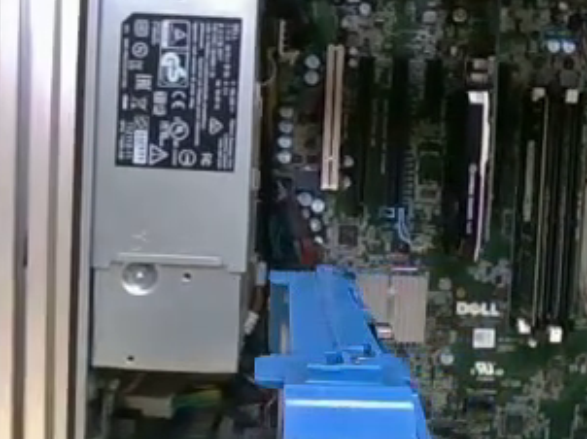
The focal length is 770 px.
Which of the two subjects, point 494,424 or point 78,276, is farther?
point 494,424

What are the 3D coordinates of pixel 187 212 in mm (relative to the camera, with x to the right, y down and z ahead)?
(-45, -3, 326)

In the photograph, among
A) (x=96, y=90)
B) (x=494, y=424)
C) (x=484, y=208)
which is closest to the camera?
(x=96, y=90)

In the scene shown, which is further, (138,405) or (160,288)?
(138,405)

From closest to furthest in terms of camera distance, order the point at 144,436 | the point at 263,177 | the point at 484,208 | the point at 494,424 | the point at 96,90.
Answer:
1. the point at 96,90
2. the point at 144,436
3. the point at 484,208
4. the point at 263,177
5. the point at 494,424

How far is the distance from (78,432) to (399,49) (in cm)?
29.0

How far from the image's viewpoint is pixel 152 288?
1.075 ft

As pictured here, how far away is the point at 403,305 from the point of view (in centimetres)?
47.1

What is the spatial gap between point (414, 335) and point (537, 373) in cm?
8.4

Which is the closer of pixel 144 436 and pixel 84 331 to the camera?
pixel 84 331

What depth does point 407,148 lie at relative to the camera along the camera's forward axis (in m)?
0.474

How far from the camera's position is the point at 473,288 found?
48.1cm

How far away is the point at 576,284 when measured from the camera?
1.577 feet

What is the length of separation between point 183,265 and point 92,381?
68mm

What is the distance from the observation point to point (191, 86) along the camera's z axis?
324 mm

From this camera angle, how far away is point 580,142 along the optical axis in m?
0.475

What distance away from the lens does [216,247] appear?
32.7 centimetres

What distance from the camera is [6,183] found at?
495mm

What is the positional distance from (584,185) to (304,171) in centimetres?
17.2

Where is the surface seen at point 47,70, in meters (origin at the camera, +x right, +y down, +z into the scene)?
(-0.159, -0.096, 0.492)

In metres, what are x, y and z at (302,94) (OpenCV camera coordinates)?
(0.005, -0.076, 0.467)

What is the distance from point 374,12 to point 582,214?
0.584ft

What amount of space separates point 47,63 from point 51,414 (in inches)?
9.11
